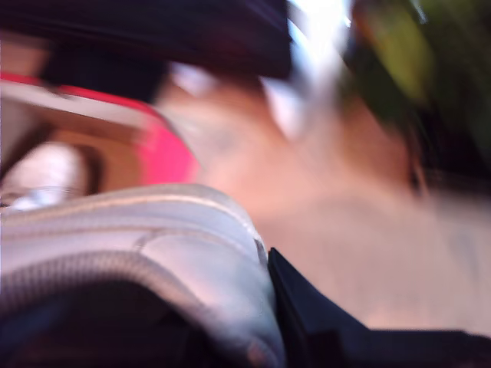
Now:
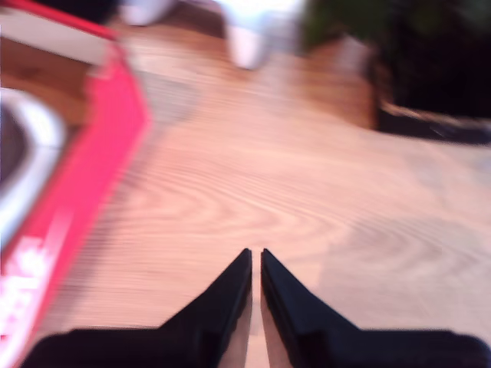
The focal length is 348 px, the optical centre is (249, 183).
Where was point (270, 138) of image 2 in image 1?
[310, 197]
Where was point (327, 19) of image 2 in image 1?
[364, 84]
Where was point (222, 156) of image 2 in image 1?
[267, 215]
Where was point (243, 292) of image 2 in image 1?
on the gripper
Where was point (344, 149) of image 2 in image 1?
[379, 208]
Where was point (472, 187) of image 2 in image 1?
out of view
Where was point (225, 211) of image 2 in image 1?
hidden
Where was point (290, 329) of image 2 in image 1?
on the gripper
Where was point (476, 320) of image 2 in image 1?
out of view
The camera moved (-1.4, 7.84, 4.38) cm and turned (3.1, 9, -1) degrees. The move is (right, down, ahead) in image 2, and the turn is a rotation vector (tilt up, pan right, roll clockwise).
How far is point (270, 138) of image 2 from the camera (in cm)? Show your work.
In image 1: (310, 197)
Lens distortion: small
With the camera's turn undone = (310, 197) rotated by (-3.1, -9, 1) degrees = (254, 216)
Shift in y = 216 - 138 = 78 px
Pixels from centre = 216 - 183 = 33 px
Depth = (focal length * move down - pixels from centre * move ahead) / shift = (348 * 7.84 - 33 * 4.38) / 78 = (2728.32 - 144.54) / 78 = 2583.78 / 78 = 33.1 cm
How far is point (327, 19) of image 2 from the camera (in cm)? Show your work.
In image 1: (364, 84)
Lens distortion: small
With the camera's turn undone = (364, 84) rotated by (-3.1, -9, 1) degrees = (306, 109)
Shift in y = 109 - 19 = 90 px
Pixels from centre = 109 - 183 = -74 px
Depth = (focal length * move down - pixels from centre * move ahead) / shift = (348 * 7.84 - (-74) * 4.38) / 90 = (2728.32 - (-324.12)) / 90 = 3052.44 / 90 = 33.9 cm
